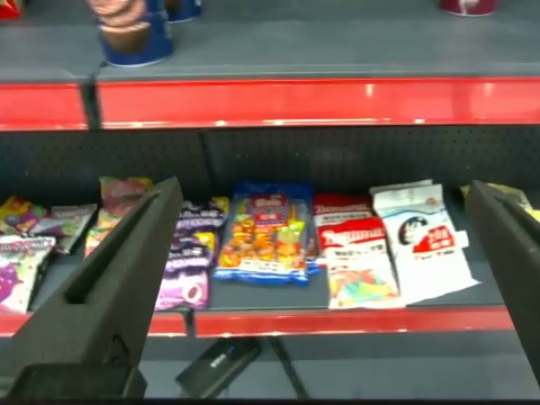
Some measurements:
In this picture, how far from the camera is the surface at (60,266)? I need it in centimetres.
72.7 centimetres
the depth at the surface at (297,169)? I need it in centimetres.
76.7 centimetres
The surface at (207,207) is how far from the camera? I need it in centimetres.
77.0 centimetres
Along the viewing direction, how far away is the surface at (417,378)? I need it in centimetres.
87.6 centimetres
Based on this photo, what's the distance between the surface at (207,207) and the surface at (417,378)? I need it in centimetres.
65.5 centimetres
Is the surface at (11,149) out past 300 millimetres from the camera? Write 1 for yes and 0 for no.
1
